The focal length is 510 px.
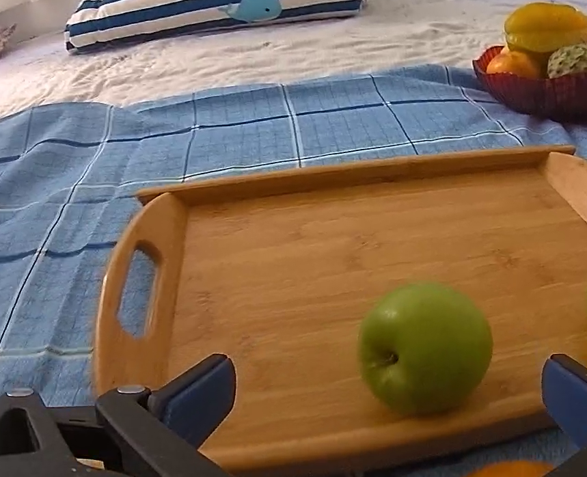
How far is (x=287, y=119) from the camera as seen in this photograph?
551mm

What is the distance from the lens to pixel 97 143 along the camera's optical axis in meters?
0.551

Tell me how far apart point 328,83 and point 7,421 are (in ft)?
1.860

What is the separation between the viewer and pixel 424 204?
37.7 centimetres

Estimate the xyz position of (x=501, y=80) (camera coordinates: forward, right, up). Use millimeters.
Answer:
(527, 232, 183)

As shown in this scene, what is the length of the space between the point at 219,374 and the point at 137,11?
108.3 cm

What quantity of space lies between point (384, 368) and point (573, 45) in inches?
19.05

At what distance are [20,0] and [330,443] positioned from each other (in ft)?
5.810

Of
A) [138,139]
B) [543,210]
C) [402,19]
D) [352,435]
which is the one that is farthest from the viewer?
[402,19]

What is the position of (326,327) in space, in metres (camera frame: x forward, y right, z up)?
(0.284, 0.018, -0.050)

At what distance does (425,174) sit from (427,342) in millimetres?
230

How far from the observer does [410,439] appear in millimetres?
198

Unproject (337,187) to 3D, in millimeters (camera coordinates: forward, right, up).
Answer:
(407, 35, 41)

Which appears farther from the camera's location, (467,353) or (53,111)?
(53,111)

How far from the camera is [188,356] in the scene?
277 mm

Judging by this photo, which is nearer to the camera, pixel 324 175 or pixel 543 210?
pixel 543 210

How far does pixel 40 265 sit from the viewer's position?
361mm

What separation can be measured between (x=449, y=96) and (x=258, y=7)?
604 millimetres

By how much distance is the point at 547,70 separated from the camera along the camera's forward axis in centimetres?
52.9

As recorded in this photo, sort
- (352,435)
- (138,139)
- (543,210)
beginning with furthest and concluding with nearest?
1. (138,139)
2. (543,210)
3. (352,435)

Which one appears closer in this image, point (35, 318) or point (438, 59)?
point (35, 318)

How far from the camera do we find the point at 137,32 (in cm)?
104.0

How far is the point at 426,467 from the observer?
0.210 metres
